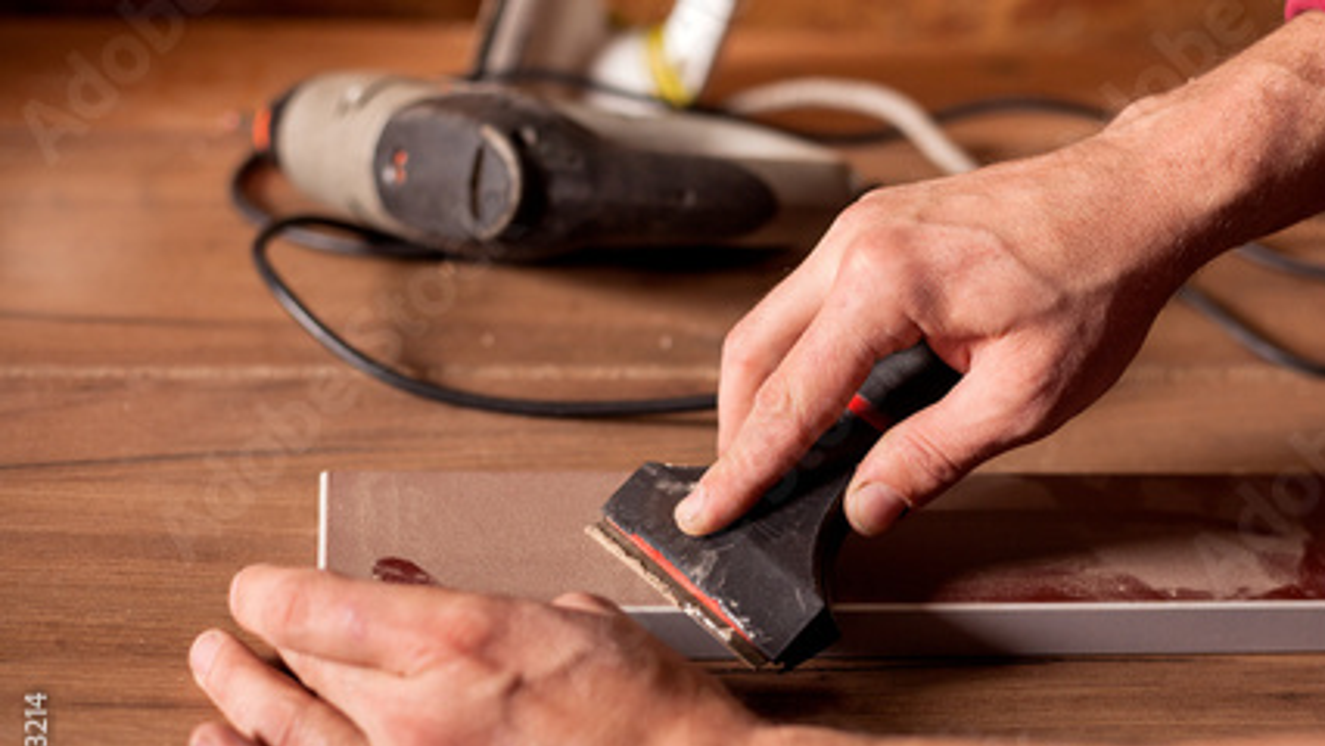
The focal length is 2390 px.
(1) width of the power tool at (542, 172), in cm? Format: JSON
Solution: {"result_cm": 7.3}
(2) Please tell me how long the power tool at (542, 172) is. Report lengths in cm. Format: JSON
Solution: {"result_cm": 27.0}
